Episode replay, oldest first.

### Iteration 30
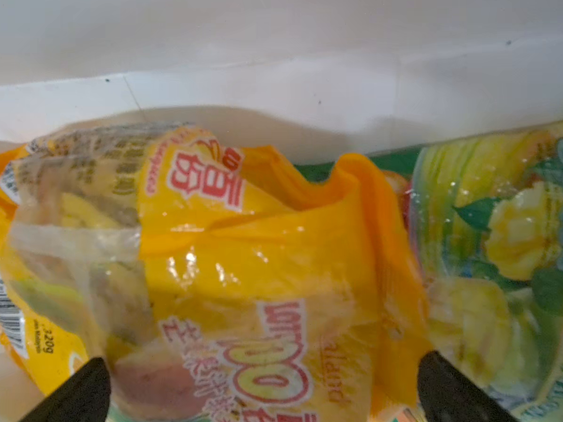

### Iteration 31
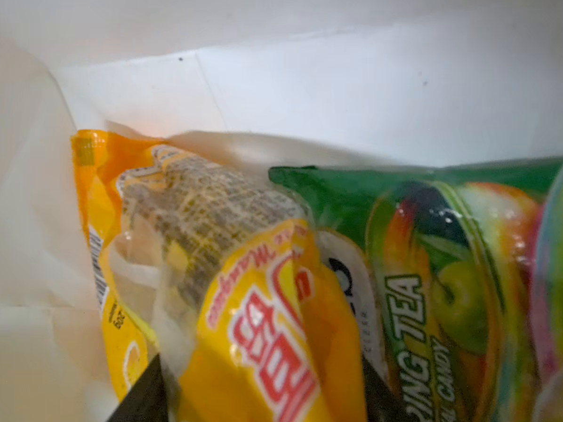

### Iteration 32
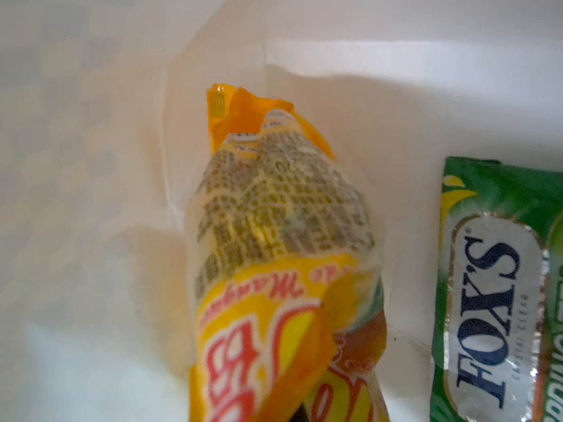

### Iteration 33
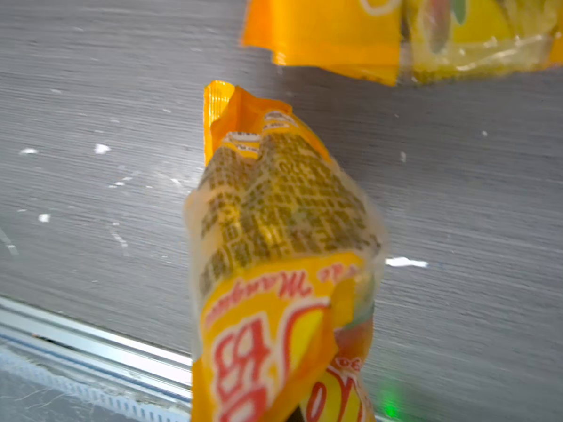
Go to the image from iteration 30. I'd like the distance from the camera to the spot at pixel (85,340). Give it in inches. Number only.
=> 4.1
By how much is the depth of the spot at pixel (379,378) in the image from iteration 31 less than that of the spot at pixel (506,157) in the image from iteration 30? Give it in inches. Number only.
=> 1.4
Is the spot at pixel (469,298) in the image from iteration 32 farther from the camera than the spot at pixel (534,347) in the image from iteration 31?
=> yes
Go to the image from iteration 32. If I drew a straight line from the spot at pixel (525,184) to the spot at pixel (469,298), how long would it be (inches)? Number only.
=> 2.1
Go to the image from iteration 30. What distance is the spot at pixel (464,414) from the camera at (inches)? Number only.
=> 3.1
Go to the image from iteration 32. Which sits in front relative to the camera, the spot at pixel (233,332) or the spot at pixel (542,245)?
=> spot at pixel (233,332)
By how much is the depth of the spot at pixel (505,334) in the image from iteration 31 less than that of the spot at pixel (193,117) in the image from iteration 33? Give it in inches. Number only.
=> 4.6
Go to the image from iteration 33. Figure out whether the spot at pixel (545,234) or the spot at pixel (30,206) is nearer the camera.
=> spot at pixel (545,234)
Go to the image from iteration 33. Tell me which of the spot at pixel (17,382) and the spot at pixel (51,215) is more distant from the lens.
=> spot at pixel (17,382)
